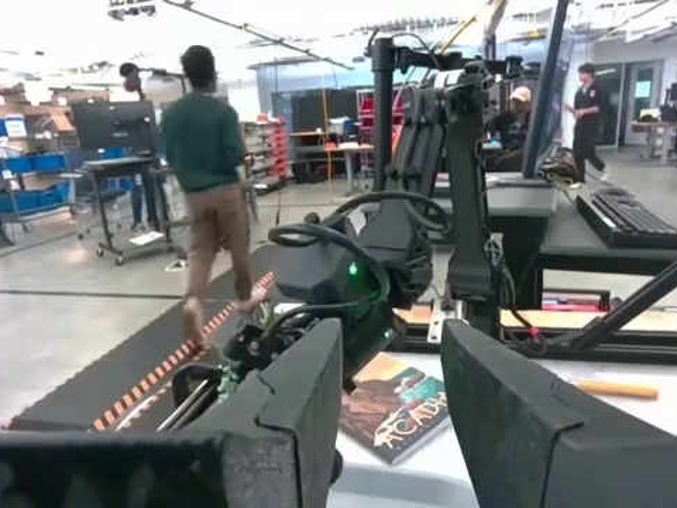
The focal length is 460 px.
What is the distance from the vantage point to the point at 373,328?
1.249 feet

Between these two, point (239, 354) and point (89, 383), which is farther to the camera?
point (89, 383)

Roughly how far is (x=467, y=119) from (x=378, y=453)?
0.421m

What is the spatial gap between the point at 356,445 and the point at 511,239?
2.663 ft

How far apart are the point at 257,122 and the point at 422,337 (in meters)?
5.305

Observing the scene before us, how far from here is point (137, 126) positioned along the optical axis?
15.799 feet

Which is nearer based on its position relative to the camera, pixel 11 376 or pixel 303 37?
pixel 11 376

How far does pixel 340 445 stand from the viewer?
0.587 metres

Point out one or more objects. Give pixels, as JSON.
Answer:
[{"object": "table", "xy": [425, 463]}]

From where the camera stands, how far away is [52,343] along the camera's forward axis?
3124 millimetres

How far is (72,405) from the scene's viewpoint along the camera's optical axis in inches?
94.87

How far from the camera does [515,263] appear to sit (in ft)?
3.989

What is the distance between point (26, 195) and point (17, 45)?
167.1 centimetres

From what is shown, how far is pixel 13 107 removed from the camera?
531.7cm

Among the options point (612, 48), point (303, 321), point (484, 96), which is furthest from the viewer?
point (612, 48)

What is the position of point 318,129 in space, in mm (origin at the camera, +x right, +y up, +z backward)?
(-255, 1584, -5824)

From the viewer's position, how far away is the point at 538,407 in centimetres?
6.4

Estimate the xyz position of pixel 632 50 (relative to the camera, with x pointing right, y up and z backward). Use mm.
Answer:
(3289, 2281, -4987)
